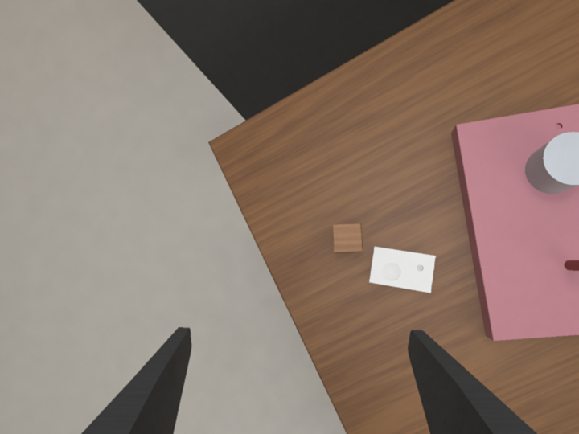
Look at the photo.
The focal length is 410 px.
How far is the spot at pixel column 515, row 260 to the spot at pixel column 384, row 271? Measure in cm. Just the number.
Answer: 12.6
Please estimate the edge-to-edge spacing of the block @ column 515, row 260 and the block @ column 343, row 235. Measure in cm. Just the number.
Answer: 10.9
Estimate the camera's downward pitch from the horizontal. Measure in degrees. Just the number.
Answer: 76
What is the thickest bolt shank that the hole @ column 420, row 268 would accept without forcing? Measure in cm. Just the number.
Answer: 0.7
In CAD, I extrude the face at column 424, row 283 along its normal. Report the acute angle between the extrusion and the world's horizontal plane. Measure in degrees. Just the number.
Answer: 90
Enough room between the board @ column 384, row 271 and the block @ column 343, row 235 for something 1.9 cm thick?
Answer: No
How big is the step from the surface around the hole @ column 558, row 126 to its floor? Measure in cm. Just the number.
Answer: 0.4
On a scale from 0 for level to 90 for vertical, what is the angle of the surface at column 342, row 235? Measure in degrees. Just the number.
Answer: 0
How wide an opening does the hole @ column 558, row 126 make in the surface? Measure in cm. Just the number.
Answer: 0.6
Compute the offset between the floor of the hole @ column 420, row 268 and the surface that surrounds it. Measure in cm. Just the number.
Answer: 0.6
